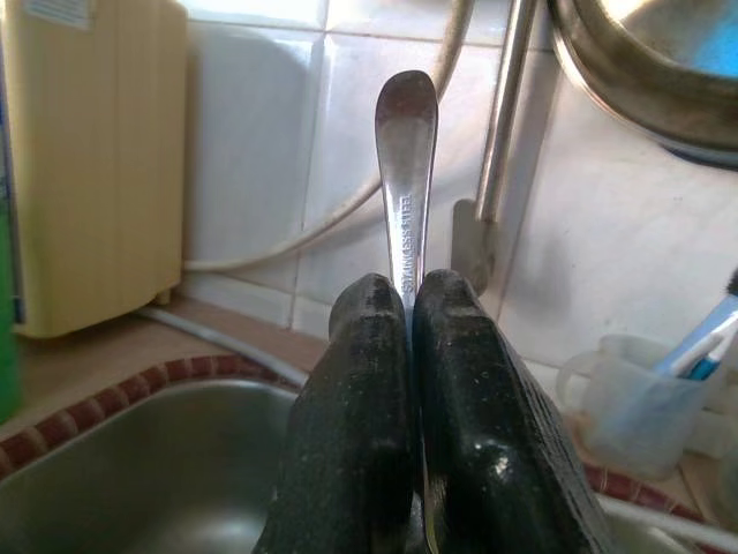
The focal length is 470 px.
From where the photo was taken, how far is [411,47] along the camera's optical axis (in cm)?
37.2

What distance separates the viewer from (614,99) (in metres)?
0.308

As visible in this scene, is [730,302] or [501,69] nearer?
[730,302]

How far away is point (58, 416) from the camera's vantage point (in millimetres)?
287

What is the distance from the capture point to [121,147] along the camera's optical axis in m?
0.357

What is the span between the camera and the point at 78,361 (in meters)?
0.341

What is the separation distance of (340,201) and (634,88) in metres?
0.235

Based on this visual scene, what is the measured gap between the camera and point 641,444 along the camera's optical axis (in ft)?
1.016

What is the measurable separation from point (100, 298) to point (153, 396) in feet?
0.293

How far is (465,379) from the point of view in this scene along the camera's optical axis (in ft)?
0.205

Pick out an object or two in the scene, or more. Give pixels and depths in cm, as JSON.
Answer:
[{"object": "spoon", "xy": [406, 184], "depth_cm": 11.2}]

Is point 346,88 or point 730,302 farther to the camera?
point 346,88

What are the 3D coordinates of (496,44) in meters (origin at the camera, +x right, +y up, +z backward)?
(0.096, 0.171, -0.349)

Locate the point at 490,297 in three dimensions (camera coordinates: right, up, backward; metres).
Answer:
(0.102, -0.022, -0.389)

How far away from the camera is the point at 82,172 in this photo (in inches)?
12.86

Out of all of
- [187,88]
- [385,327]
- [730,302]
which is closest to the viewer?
[385,327]

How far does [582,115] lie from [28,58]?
1.204 ft

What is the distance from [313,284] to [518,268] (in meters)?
0.186
